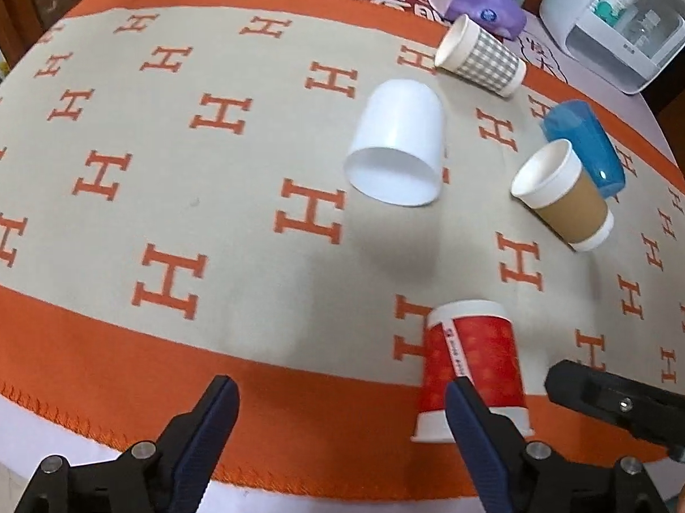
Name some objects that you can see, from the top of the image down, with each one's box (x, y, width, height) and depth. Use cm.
- checkered paper cup: [435, 15, 92, 82], 28.3 cm
- white plastic cup: [344, 79, 100, 127], 21.4 cm
- blue plastic cup: [541, 100, 85, 99], 28.5 cm
- brown paper cup: [511, 139, 103, 112], 23.2 cm
- red paper cup: [412, 300, 121, 142], 18.1 cm

